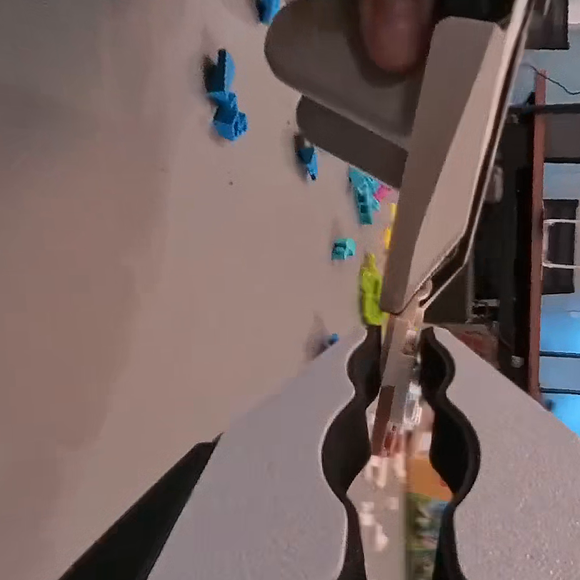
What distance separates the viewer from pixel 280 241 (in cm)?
28.3

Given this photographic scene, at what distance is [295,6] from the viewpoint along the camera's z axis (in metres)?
0.16

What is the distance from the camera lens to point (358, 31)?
14.9cm

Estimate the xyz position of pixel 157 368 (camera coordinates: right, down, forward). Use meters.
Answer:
(-0.039, 0.026, 0.188)

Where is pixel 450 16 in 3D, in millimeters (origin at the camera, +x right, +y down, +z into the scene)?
(36, -57, 129)

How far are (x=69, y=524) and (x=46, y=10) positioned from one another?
12.2 centimetres

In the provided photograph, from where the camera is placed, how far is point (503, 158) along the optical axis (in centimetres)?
182.8

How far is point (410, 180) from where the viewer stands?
134 millimetres

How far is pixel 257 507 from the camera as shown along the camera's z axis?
82mm

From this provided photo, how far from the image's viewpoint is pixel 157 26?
0.20m

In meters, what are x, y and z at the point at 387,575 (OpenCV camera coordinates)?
(0.089, 0.259, 0.481)

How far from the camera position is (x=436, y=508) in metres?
0.56

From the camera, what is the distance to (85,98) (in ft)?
0.56
